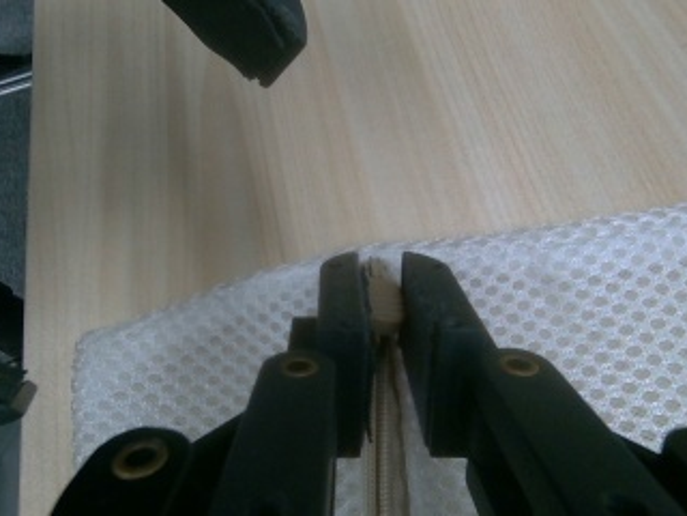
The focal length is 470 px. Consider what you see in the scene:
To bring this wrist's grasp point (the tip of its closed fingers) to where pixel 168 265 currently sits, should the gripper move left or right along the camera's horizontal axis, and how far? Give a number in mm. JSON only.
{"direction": "left", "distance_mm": 58}

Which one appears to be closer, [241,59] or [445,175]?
[241,59]

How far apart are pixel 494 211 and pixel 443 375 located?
68 mm

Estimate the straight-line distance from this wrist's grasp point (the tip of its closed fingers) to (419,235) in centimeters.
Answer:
2.4

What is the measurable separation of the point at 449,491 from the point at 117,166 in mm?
134

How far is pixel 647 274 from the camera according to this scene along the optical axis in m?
0.11

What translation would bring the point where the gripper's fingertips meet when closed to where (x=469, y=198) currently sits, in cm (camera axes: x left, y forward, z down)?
(-2.7, 1.6, -2.3)

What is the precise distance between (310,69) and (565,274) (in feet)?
0.32

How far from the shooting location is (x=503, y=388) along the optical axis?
0.202ft

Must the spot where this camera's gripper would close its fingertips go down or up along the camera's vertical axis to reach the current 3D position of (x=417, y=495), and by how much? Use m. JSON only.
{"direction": "down", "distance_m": 0.045}

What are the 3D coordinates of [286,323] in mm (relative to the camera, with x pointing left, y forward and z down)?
(15, 121, 17)

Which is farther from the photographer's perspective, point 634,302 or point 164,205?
point 164,205

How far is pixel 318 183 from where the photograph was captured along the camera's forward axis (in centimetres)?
13.7

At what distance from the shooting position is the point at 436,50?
0.15m

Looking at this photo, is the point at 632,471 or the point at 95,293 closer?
the point at 632,471

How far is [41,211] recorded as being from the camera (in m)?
0.15

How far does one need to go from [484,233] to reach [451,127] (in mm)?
34

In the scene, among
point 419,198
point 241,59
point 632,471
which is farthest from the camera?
point 419,198

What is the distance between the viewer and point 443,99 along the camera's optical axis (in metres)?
0.14

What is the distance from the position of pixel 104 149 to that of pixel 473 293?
0.411ft

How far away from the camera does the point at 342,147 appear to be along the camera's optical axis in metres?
0.14

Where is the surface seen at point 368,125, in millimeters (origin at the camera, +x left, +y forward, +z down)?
(-7, 141, -40)

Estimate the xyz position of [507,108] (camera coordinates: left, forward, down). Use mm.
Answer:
(-48, 136, -43)

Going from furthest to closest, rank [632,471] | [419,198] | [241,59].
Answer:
1. [419,198]
2. [241,59]
3. [632,471]

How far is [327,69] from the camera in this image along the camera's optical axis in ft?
0.49

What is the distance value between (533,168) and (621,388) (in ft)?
0.20

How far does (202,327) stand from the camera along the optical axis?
123 millimetres
